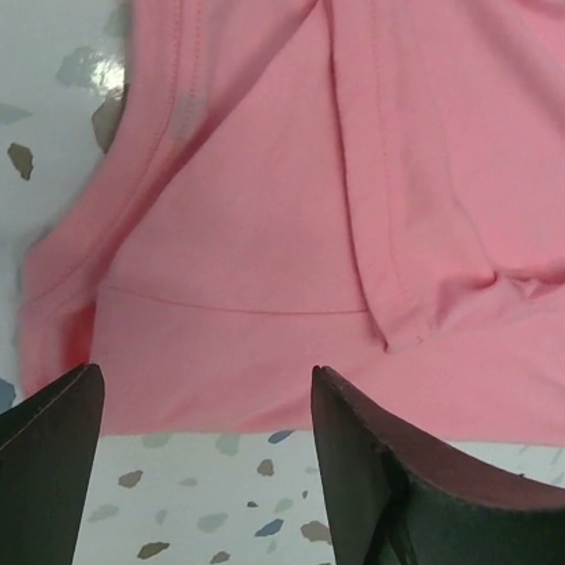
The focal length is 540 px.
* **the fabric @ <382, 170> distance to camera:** 225 mm.
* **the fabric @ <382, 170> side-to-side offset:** Right by 71 mm.
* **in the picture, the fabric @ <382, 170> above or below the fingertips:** Above.
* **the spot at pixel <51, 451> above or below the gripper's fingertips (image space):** Below.
